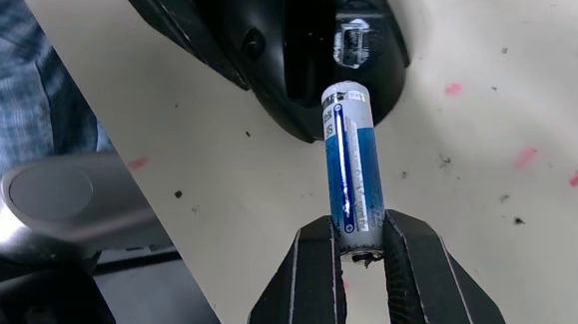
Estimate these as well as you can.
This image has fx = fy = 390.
Give the depth of the battery at pixel (349,132) relative to the camera. Answer in inches. Number only.
4.2
Quick check: width of the battery at pixel (349,132), in inches? Number only.
0.5
